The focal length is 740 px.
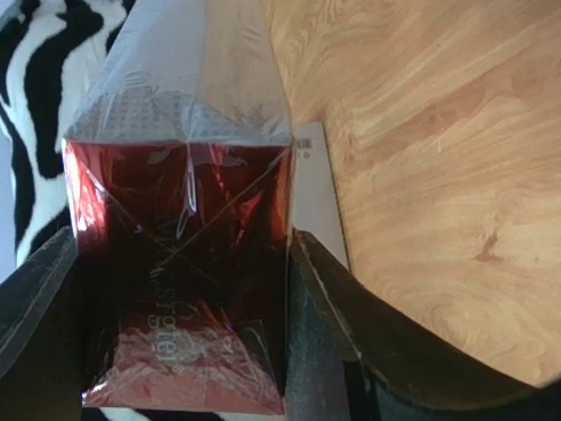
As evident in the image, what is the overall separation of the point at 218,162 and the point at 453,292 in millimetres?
260

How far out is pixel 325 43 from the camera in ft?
1.767

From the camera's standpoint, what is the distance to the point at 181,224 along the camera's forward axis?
12.1 cm

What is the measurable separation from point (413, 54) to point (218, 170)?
28.0 cm

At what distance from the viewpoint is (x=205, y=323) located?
0.422 ft

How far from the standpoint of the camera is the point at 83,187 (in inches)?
4.62

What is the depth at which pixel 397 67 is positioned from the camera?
400 mm

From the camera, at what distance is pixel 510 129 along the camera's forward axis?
0.289m

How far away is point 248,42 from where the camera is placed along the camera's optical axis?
15.9cm

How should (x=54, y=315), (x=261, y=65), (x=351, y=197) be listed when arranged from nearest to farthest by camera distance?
(x=54, y=315), (x=261, y=65), (x=351, y=197)

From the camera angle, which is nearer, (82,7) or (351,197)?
(351,197)

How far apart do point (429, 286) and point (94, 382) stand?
276 mm

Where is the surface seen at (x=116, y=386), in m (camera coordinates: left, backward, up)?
(0.030, -0.133, -0.032)

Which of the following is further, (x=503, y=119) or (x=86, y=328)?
(x=503, y=119)

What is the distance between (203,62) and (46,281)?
0.056m

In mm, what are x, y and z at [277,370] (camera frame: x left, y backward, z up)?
(1, -133, -28)

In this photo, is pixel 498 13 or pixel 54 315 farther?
pixel 498 13

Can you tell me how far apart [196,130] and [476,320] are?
24.6 cm

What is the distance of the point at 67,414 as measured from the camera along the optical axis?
0.105m

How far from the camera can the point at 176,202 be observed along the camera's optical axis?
11.9 cm

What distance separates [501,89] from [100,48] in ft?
1.904

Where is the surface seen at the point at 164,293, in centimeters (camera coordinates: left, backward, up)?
(2.0, -12.6, -1.4)

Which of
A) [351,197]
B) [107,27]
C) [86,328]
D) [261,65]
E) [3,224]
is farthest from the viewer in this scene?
[3,224]
